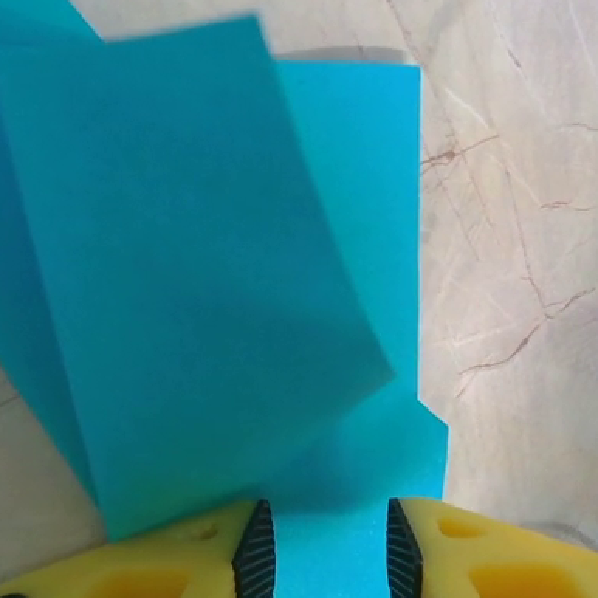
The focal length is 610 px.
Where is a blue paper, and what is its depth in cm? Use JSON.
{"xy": [217, 341], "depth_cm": 7.6}
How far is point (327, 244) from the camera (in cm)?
8.4
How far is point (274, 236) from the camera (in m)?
0.08
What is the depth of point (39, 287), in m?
0.06
